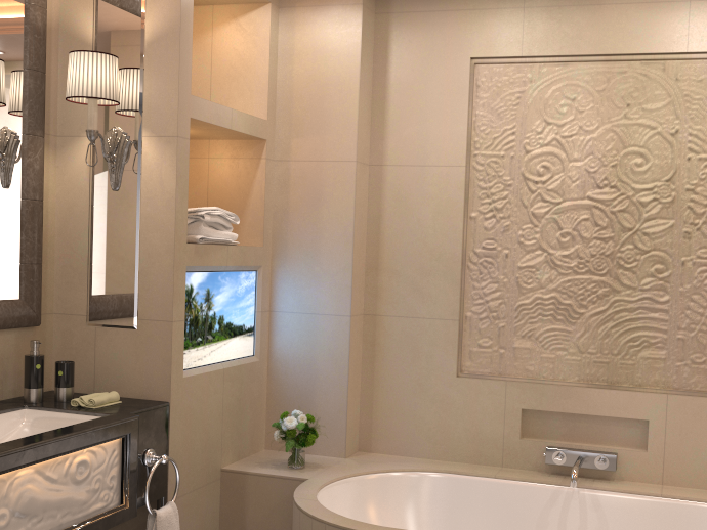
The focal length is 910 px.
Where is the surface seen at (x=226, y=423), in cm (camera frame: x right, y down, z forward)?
(-50, 62, 360)

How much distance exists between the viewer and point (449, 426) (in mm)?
3783

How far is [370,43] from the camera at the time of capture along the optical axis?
12.7 ft

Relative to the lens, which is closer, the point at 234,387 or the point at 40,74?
the point at 40,74

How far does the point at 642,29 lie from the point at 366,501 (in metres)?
2.14

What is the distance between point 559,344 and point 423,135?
3.40 feet

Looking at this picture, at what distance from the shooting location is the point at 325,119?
3.82 m

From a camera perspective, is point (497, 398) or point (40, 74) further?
point (497, 398)

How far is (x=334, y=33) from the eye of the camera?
3.80 m

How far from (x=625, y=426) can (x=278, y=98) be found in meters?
1.98

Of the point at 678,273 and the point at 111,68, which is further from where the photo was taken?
the point at 678,273

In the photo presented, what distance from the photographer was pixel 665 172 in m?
3.50

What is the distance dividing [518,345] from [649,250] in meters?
0.65

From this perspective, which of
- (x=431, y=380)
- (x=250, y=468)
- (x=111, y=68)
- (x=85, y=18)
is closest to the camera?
(x=111, y=68)

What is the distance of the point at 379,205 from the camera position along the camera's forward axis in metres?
3.89

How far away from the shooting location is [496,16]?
12.2ft

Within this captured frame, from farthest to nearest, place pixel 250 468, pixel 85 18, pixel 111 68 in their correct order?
pixel 250 468 > pixel 85 18 > pixel 111 68

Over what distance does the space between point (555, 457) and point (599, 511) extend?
27 centimetres

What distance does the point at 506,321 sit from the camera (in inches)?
147

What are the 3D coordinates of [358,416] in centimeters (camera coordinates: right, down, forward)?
(2, 66, 391)

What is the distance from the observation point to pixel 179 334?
10.7 ft

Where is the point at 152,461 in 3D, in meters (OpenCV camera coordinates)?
(-0.67, 0.66, 3.07)

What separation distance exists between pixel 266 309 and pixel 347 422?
23.2 inches
